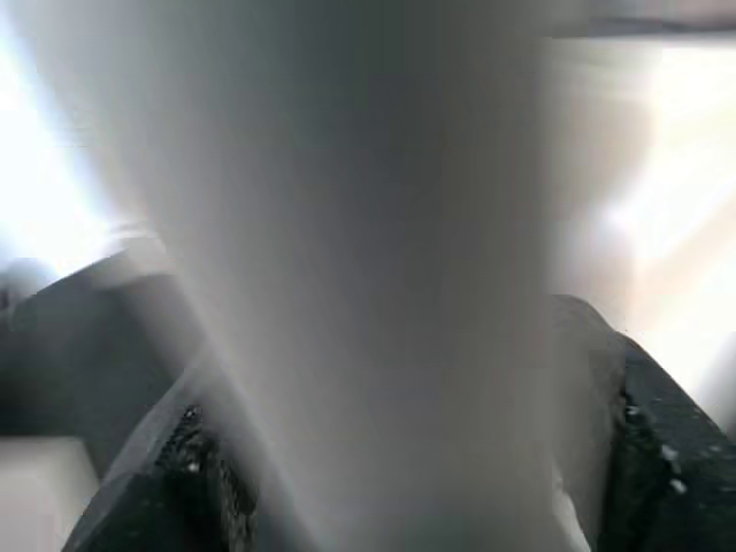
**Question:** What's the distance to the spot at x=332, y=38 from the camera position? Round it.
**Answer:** Its depth is about 5 cm.

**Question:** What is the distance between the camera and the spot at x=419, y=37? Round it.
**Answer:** Looks like 5 cm.

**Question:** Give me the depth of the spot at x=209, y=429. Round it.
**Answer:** It's about 7 cm away.

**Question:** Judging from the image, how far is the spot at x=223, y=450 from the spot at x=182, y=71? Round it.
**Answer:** Estimated: 5 cm.

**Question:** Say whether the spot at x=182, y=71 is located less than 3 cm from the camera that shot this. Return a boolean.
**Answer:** false

